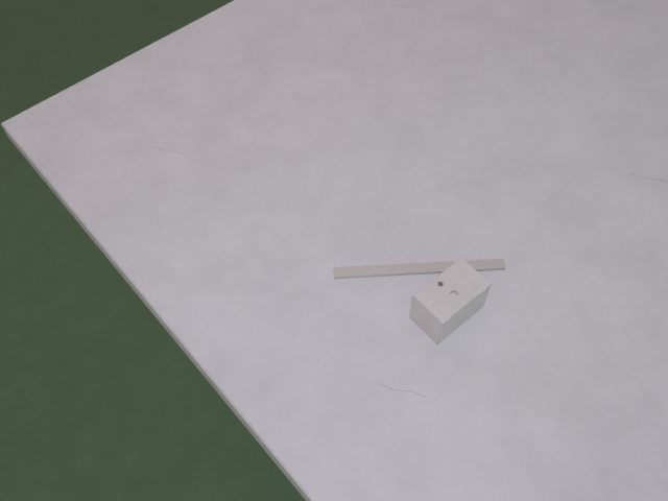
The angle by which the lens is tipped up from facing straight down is 33 deg.
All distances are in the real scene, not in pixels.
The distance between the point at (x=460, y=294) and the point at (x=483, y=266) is 8 centimetres.
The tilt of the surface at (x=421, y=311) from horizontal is 89 deg.
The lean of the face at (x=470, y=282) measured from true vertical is 90 deg.
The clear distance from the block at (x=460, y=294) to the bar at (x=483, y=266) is 1 centimetre.
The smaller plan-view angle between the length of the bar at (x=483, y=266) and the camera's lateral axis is 4 deg.
